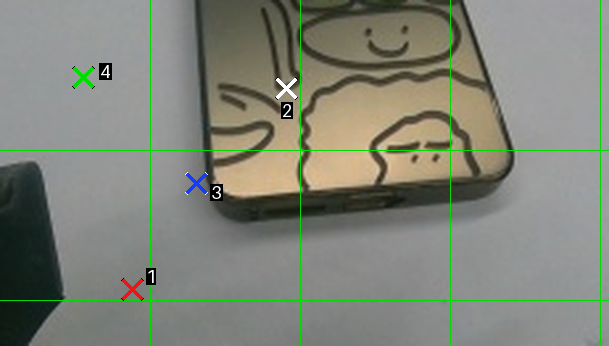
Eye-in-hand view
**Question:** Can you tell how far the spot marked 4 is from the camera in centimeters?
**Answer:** 16.8 cm.

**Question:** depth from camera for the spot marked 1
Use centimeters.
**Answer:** 13.6 cm.

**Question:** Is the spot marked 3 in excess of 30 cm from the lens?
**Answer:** No.

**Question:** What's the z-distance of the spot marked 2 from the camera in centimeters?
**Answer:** 15.6 cm.

